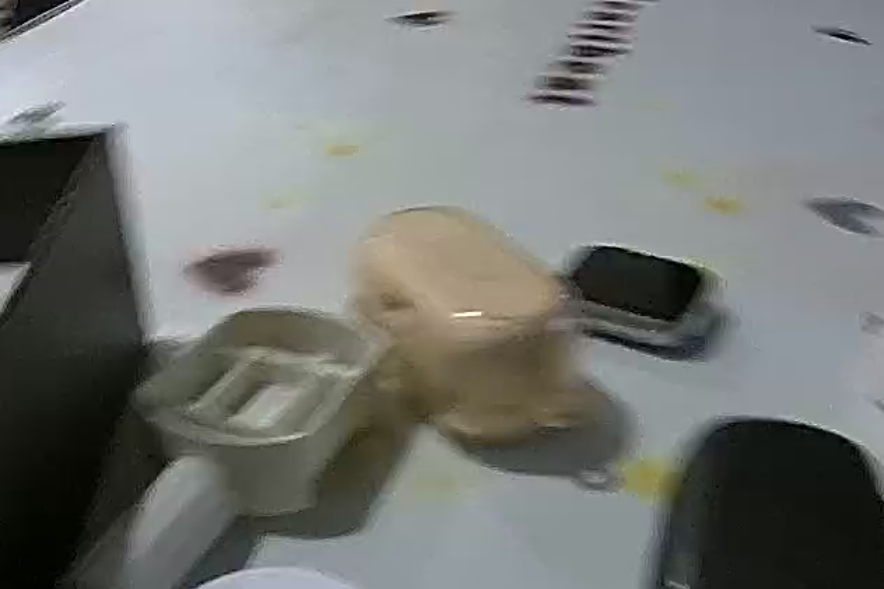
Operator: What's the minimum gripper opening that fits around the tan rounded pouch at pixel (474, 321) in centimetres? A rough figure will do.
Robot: 5
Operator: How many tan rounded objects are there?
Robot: Just one
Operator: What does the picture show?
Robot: A blurry view of a pale, patterned surface with a tan rounded object, a pale container with a handle-like part, and some dark items on it.
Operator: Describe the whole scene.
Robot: A pale surface with scattered dark, grey and yellow marks holds several items, blurred by motion. A glossy tan rounded object sits near the middle, with an open pale container to its left and a small black-topped object to its right. A dark box-like object stands at the left edge, and a dark rounded shape is at the lower right.
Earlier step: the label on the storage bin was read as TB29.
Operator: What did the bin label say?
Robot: The bin label said TB29.
